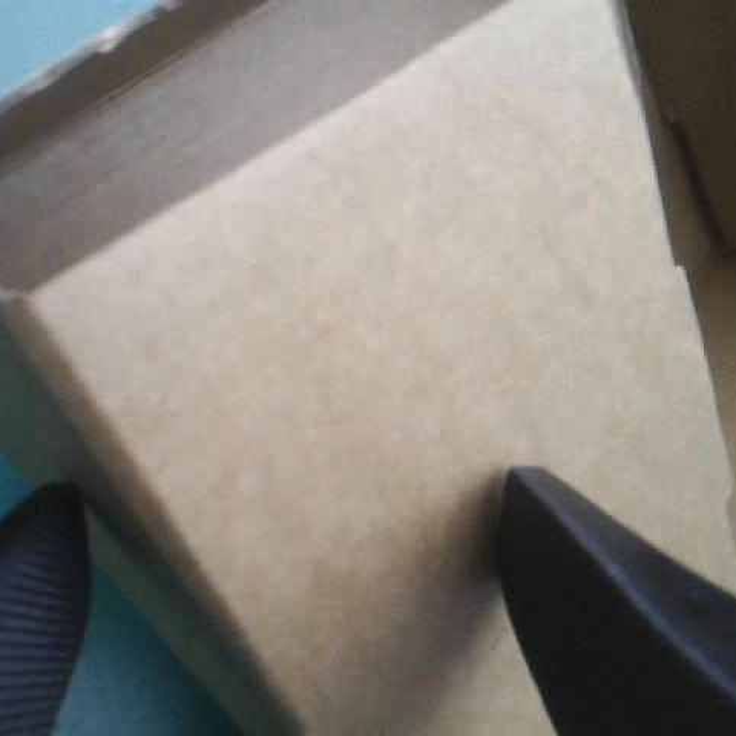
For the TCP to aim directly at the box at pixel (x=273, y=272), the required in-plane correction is 0.1 in to the left and 1.8 in up.
